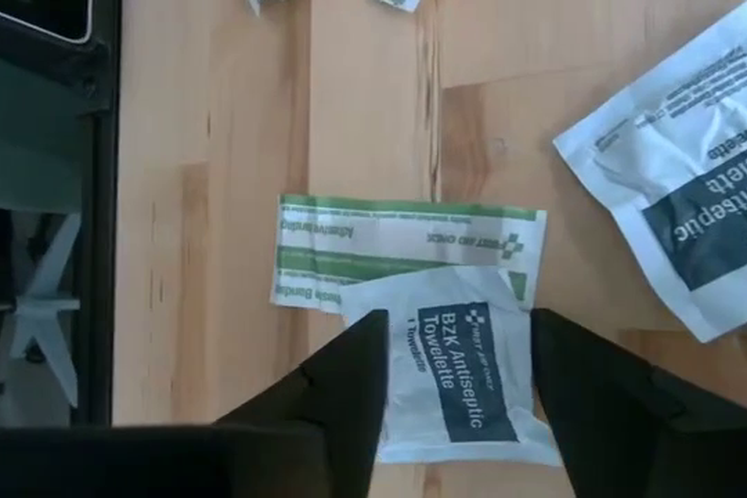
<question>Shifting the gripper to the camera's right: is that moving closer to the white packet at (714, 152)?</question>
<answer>Yes</answer>
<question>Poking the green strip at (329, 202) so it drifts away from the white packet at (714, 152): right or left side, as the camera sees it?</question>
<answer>Right</answer>
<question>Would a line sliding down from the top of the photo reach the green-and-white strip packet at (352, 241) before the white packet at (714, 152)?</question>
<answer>No</answer>
